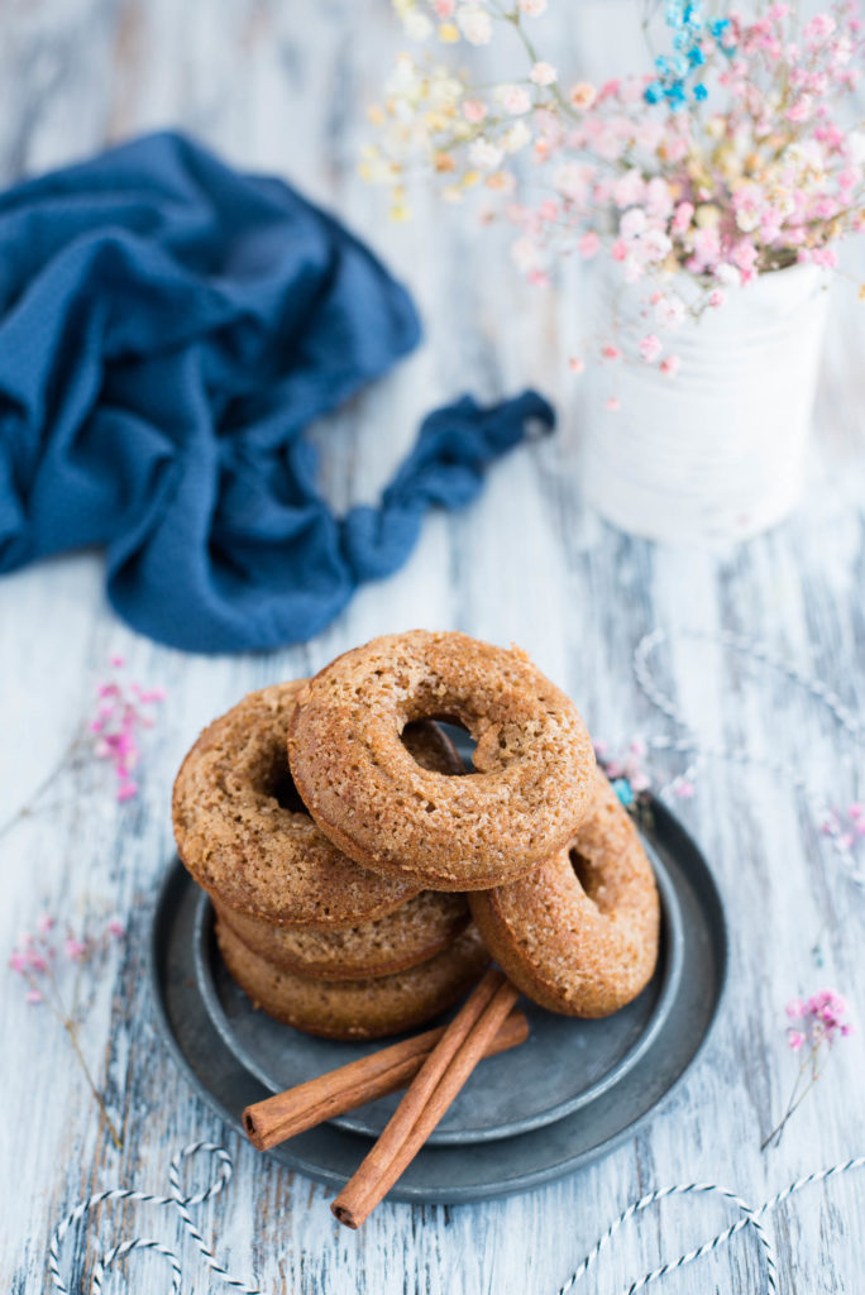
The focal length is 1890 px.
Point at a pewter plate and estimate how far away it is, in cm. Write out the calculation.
Pixel: (457, 1156)
Edge pixels: (185, 1071), (710, 1028)
Size in the image = √((710 - 185)² + (1071 - 1028)²) = 527 px
True size ≈ 14.6 cm
Depth = focal length · true size / size in the image = 1890 · 14.6 / 527 = 52.4 cm
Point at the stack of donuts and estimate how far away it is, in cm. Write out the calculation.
Pixel: (414, 844)
Edge pixels: (176, 797), (654, 890)
Size in the image = √((654 - 176)² + (890 - 797)²) = 487 px
True size ≈ 12.9 cm
Depth = focal length · true size / size in the image = 1890 · 12.9 / 487 = 50.1 cm
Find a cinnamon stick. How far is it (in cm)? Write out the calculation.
Pixel: (358, 1084)
Edge pixels: (244, 1128), (526, 1019)
Size in the image = √((526 - 244)² + (1128 - 1019)²) = 302 px
True size ≈ 8.0 cm
Depth = focal length · true size / size in the image = 1890 · 8.0 / 302 = 50.1 cm
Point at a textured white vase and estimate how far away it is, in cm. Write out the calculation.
Pixel: (706, 411)
Edge pixels: (634, 533), (794, 266)
Size in the image = √((794 - 634)² + (533 - 266)²) = 311 px
True size ≈ 10.8 cm
Depth = focal length · true size / size in the image = 1890 · 10.8 / 311 = 65.6 cm
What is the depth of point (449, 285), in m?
0.826
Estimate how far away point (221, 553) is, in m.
0.697
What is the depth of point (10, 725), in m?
0.643
